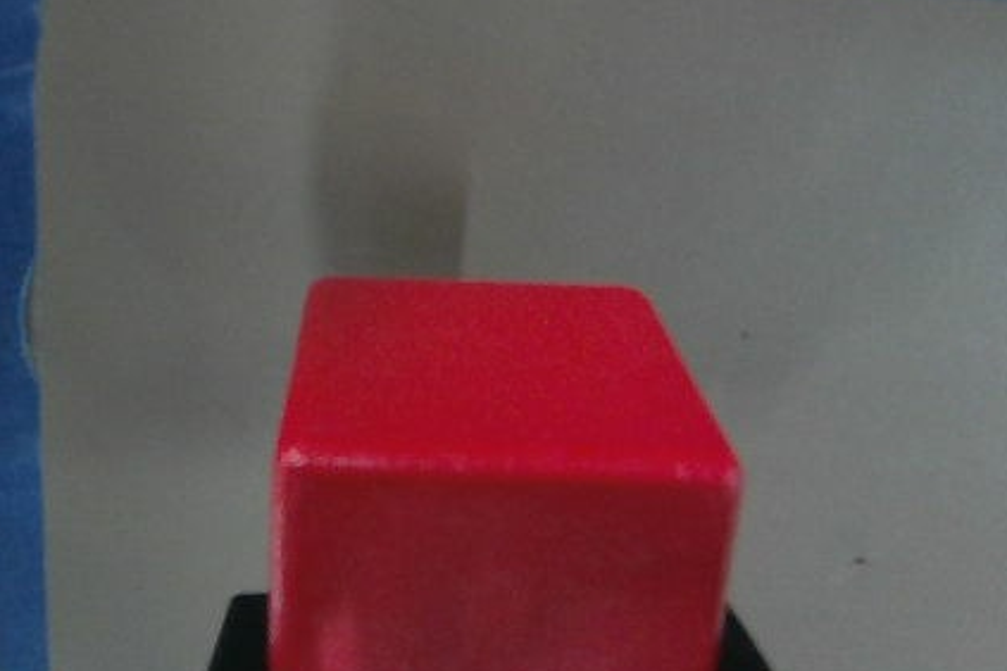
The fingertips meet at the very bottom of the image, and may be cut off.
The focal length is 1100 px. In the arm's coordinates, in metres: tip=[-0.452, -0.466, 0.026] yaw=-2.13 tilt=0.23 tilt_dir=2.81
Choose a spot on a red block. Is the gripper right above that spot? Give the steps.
Red block: at (510, 474)
Where the gripper would land: (442, 506)
Error right in the picture ≈ 0.001 m
Error up in the picture ≈ 0.048 m
Picture right, in the arm's axes = (cos(yaw), sin(yaw)) = (cos(-2.13), sin(-2.13)) = (-0.531, -0.848)
Picture up, in the arm's axes = (-sin(yaw), cos(yaw)) = (0.848, -0.531)
Move = error right × picture right + error up × picture up = 0.001 × (-0.531, -0.848) + 0.048 × (0.848, -0.531) = (0.040, -0.026) m
Target = tip + move = (-0.452, -0.466) + (0.040, -0.026) = (-0.412, -0.492) m
Length of the move = √(0.040² + (-0.026)²) = 0.048 m
Lined up (within 0.02 m)? 0.048 ≥ 0.02, so no
